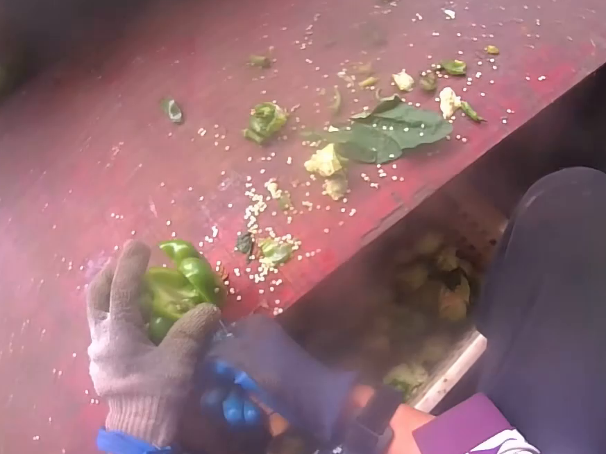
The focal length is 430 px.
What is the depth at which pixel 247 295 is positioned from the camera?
0.402 metres

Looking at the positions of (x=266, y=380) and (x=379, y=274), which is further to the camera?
(x=379, y=274)

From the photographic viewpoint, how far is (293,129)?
17.61 inches

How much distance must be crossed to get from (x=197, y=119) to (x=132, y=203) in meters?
0.120

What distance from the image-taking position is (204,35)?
0.525 m

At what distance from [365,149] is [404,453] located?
0.929 feet

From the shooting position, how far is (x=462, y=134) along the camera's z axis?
40.2 cm

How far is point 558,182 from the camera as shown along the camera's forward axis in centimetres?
25.2

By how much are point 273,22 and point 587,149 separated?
27.67 inches

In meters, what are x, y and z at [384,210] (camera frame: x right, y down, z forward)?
(0.076, -0.016, 0.400)

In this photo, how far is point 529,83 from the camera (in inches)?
16.23

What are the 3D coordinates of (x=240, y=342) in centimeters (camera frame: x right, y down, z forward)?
(-5.0, 9.0, 32.7)

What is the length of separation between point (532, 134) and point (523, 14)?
422mm

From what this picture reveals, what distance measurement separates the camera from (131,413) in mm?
289

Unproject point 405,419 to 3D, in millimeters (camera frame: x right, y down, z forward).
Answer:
(71, 133, 271)

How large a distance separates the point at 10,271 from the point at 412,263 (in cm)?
56.3

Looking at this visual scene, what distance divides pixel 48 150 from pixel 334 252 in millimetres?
427

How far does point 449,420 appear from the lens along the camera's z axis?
26.4cm

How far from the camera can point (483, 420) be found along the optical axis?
10.29 inches
